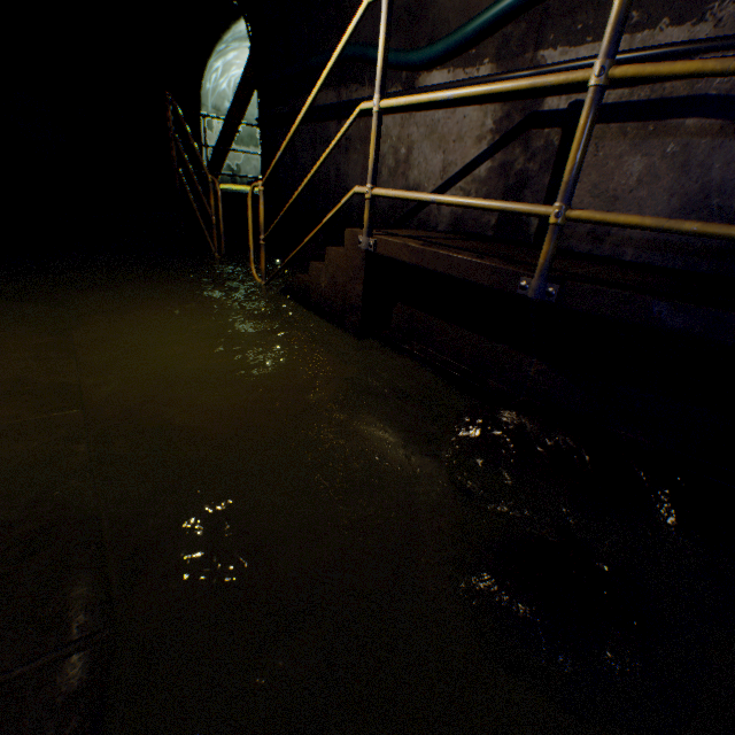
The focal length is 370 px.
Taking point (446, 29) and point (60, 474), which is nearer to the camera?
point (60, 474)

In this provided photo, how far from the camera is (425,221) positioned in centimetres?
386

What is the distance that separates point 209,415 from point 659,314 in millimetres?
2220

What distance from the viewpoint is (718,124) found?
2.08 m

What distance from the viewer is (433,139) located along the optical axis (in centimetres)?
357

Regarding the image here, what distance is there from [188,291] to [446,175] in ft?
10.1

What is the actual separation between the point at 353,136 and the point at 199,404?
153 inches

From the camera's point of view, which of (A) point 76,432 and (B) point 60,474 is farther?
(A) point 76,432

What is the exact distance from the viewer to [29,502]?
1.32 meters

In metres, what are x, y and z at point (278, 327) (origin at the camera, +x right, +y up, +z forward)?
(-0.85, 0.38, 3.49)

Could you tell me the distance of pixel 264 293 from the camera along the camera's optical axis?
4000mm

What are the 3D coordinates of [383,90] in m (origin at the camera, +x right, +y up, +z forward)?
(0.09, 1.59, 2.11)

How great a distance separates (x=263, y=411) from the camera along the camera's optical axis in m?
2.21

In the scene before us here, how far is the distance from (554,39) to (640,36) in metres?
0.58

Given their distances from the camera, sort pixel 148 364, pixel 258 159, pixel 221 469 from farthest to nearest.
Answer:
pixel 258 159, pixel 148 364, pixel 221 469

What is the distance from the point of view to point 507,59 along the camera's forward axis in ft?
9.40

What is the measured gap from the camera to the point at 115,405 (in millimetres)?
2125

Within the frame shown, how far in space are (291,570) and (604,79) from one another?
2.07m

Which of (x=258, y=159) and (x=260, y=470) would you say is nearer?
(x=260, y=470)

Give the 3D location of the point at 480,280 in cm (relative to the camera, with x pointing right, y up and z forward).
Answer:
(58, 44, 187)

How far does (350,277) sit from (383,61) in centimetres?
125

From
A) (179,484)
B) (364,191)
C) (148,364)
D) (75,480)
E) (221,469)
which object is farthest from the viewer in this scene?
(148,364)

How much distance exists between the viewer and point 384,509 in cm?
162
